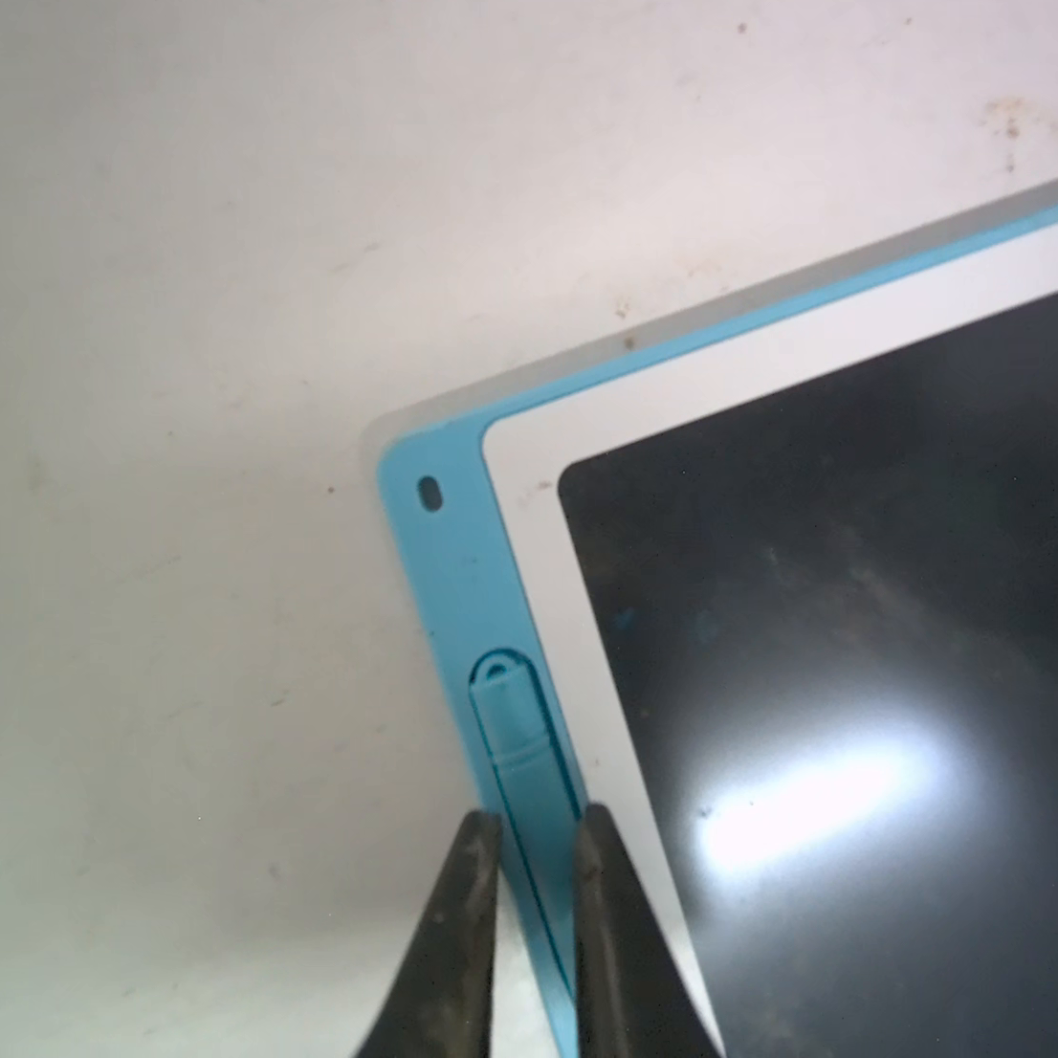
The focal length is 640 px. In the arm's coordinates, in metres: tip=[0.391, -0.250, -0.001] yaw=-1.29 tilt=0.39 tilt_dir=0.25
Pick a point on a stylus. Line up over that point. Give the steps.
Stylus: at (512, 714)
Spot straight below the gripper: (539, 839)
Error right in the picture ≈ -0.003 m
Error up in the picture ≈ 0.022 m
Picture right, in the arm's axes = (cos(yaw), sin(yaw)) = (cos(-1.29), sin(-1.29)) = (0.277, -0.961)
Picture up, in the arm's axes = (-sin(yaw), cos(yaw)) = (0.961, 0.277)
Move = error right · picture right + error up · picture up = -0.003 · (0.277, -0.961) + 0.022 · (0.961, 0.277) = (0.020, 0.009) m
Target = tip + move = (0.391, -0.250) + (0.020, 0.009) = (0.411, -0.241) m
Distance to move = √(0.020² + 0.009²) = 0.022 m
Lined up already (within 0.02 m)? 0.022 ≥ 0.02, so no
